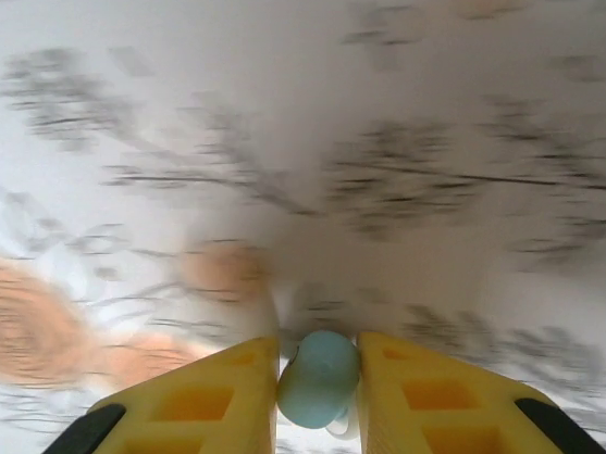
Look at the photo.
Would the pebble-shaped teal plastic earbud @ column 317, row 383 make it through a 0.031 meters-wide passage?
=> yes
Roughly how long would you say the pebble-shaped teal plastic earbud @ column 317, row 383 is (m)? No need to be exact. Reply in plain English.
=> Around 0.02 meters, longest side.
